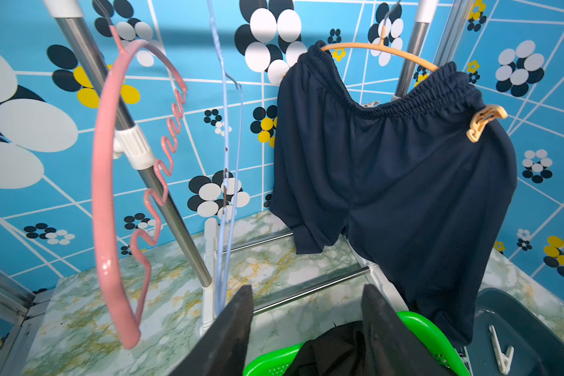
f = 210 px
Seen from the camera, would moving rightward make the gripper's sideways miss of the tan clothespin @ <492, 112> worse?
no
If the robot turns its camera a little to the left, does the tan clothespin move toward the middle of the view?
no
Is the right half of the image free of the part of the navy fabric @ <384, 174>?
no
